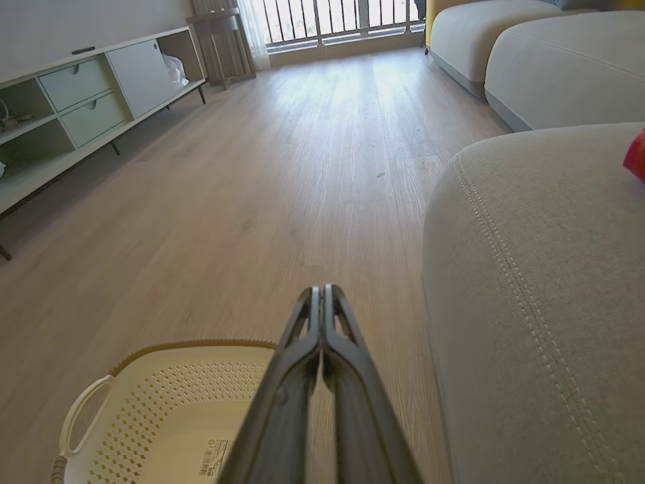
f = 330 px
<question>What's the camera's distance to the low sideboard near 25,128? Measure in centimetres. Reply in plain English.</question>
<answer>The low sideboard near 25,128 sits about 114.4 centimetres away.</answer>
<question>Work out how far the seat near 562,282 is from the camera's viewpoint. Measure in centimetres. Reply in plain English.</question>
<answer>It's about 23.7 centimetres away.</answer>
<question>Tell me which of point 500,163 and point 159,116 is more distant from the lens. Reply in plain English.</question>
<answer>Point 159,116, I'd say.</answer>
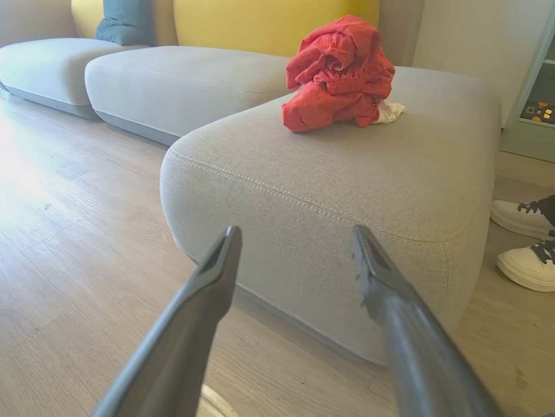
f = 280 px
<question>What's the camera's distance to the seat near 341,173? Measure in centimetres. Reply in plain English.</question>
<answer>The seat near 341,173 sits about 39.4 centimetres away.</answer>
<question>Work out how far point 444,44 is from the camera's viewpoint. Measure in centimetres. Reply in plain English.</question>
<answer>It's about 133.0 centimetres away.</answer>
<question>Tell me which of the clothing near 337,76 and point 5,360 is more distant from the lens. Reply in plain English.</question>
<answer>Point 5,360, I'd say.</answer>
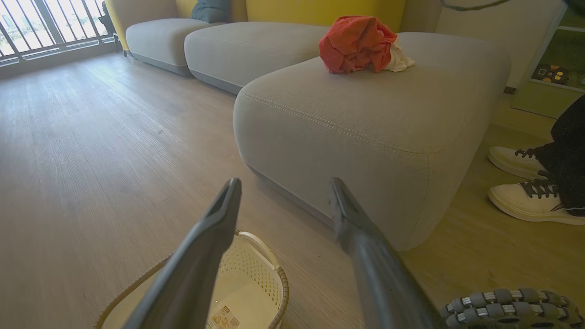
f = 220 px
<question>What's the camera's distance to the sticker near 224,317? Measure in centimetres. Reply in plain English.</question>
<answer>The sticker near 224,317 sits about 46.4 centimetres away.</answer>
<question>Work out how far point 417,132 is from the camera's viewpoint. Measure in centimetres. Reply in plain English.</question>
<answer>It's about 37.9 centimetres away.</answer>
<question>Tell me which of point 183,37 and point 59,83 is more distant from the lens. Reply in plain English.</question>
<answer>Point 59,83, I'd say.</answer>
